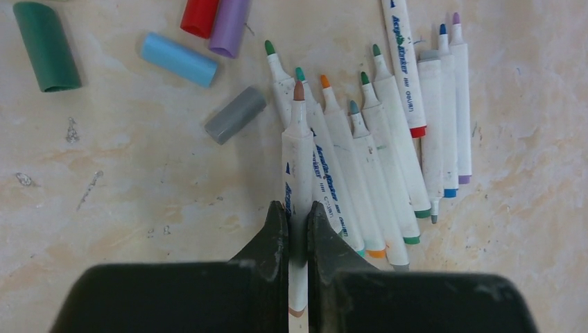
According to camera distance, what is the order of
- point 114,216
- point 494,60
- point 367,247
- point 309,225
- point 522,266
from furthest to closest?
point 522,266, point 494,60, point 367,247, point 114,216, point 309,225

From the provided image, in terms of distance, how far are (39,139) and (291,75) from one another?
0.114 meters

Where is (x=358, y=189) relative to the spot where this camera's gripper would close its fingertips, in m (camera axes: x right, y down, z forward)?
(0.034, -0.007, 0.020)

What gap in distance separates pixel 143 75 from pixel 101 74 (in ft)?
0.053

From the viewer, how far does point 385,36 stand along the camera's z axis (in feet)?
0.589

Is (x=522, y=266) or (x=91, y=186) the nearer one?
(x=91, y=186)

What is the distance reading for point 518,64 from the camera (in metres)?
0.228

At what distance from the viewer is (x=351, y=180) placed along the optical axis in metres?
0.168

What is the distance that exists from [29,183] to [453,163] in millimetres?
224

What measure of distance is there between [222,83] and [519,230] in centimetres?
26.3

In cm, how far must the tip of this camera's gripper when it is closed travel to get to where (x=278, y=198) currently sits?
1.7

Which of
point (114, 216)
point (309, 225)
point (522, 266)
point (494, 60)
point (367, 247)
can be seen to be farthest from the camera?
point (522, 266)

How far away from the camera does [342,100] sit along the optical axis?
17.2 centimetres

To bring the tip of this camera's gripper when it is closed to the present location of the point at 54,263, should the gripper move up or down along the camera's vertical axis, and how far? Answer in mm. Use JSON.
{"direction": "down", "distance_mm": 21}

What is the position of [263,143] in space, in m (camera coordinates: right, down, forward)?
(-0.018, -0.012, 0.156)

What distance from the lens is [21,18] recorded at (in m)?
0.107

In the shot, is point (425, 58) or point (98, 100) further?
point (425, 58)

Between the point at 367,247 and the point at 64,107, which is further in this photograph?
the point at 367,247

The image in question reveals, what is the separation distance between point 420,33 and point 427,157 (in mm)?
79

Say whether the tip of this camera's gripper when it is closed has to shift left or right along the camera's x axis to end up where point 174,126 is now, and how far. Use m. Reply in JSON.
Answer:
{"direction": "left", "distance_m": 0.058}

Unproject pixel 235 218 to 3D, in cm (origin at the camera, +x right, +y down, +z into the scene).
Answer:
(-3.3, 2.6, 15.4)

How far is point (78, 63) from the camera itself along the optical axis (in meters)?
0.122

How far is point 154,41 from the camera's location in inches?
4.86

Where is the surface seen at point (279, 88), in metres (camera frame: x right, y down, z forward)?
(-0.010, -0.039, 0.149)

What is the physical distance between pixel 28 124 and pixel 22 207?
0.110 feet

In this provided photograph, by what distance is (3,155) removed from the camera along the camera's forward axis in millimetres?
115

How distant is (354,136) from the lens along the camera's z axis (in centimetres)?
17.2
